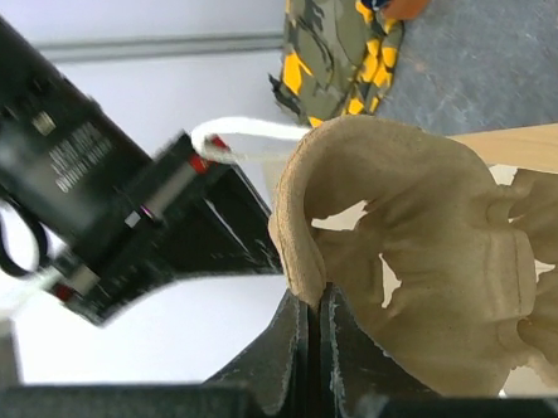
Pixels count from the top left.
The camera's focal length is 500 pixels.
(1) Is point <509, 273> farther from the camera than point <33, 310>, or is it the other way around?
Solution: It would be point <33, 310>.
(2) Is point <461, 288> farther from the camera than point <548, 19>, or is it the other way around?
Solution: It would be point <548, 19>.
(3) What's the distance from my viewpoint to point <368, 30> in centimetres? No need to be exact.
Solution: 65 centimeters or so.
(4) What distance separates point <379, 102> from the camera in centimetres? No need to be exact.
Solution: 70 centimeters from the camera.
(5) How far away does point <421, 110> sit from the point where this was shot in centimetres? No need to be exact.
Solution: It's roughly 62 centimeters from the lens.
